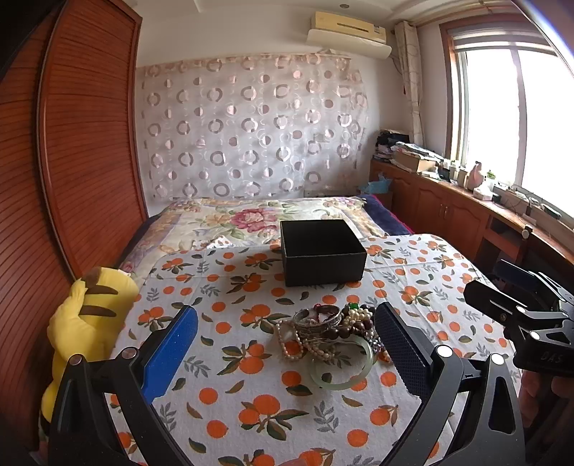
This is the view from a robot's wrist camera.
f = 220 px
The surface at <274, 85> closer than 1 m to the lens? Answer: No
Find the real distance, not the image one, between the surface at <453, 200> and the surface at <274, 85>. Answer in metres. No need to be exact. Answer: 1.8 m
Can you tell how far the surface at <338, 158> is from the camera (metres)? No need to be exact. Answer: 2.1 m
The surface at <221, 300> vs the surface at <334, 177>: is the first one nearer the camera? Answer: Yes
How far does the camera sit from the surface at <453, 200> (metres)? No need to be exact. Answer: 1.2 m
